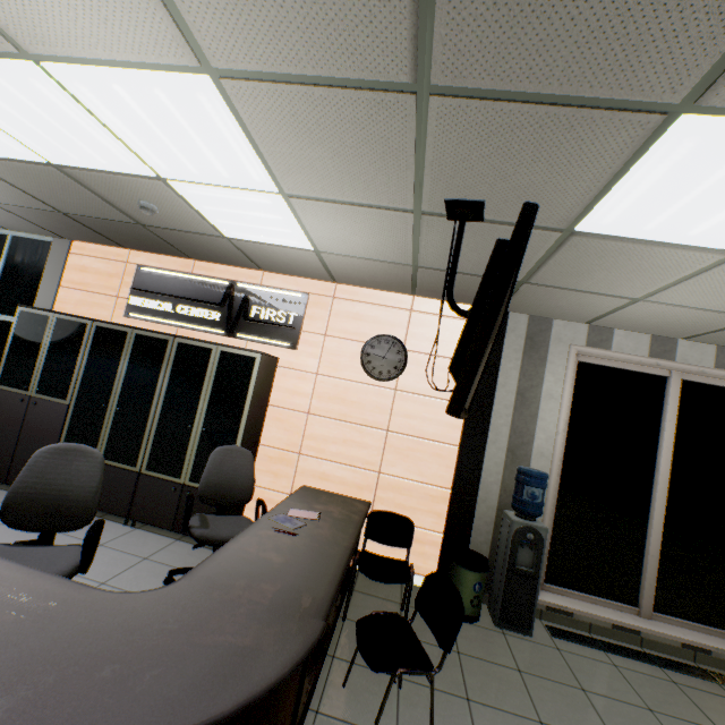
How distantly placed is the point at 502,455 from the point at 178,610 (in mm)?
3472

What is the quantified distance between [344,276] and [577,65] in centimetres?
313

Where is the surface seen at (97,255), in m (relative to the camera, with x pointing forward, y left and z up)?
(5.14, 3.75, 1.52)

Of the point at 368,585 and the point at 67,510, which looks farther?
the point at 368,585

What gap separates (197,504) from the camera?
156 inches

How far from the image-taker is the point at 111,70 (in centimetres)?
181

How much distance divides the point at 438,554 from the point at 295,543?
2.13m

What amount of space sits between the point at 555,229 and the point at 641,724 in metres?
3.67

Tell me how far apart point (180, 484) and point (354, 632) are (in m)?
2.36

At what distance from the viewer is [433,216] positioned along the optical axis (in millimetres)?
2551

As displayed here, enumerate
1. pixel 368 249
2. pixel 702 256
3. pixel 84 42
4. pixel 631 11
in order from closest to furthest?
pixel 631 11 < pixel 84 42 < pixel 702 256 < pixel 368 249

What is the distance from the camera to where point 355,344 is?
4527mm

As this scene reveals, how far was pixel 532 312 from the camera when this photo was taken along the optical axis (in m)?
4.15

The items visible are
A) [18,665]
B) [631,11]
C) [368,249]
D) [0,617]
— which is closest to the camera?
[631,11]

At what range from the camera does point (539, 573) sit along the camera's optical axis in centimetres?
356

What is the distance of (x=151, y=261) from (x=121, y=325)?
1.19m

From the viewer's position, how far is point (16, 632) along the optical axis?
56.2 inches

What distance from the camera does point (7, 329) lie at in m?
5.21

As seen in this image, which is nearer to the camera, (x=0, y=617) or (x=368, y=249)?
(x=0, y=617)

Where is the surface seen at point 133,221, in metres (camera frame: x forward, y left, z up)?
(3.89, 2.46, 1.51)

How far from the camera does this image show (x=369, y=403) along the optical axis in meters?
4.42

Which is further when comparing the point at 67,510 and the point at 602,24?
the point at 67,510

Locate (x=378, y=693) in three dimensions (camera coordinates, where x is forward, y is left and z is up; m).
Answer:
(2.47, -0.11, -2.26)
